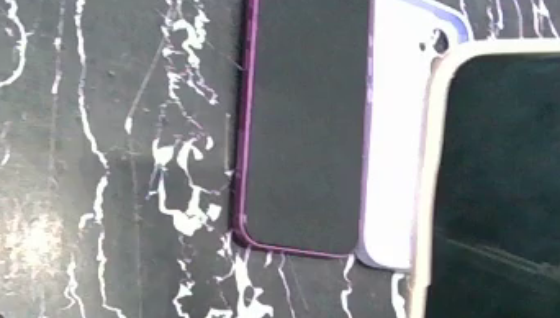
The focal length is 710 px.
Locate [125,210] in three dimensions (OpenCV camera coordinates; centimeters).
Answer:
(-6.4, 2.1, 28.8)

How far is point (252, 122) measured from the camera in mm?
329

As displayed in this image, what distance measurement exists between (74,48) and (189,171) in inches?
2.73

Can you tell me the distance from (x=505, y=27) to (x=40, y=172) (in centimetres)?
31.7

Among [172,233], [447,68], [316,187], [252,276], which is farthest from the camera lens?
[316,187]

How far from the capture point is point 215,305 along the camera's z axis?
0.305 meters

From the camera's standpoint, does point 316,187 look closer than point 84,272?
No

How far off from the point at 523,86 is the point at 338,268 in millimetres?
171

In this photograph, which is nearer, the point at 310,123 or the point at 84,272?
the point at 84,272

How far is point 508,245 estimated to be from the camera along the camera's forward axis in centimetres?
20.9

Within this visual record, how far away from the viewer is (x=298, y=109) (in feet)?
1.134

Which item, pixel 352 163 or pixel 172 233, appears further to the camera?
pixel 352 163

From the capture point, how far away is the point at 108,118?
291 millimetres

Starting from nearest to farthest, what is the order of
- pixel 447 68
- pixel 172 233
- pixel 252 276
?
1. pixel 447 68
2. pixel 172 233
3. pixel 252 276

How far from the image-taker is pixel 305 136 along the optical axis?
1.135 feet

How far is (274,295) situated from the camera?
32.5cm

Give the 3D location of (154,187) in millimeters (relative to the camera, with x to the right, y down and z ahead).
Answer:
(-53, 12, 298)

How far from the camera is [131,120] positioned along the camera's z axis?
29.7 cm

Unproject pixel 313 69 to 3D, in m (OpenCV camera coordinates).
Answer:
(0.016, -0.042, 0.354)

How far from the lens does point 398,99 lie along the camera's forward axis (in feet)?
1.295

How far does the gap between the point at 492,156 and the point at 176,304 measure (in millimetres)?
150

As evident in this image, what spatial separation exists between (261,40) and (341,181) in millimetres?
78

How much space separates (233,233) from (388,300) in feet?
0.334
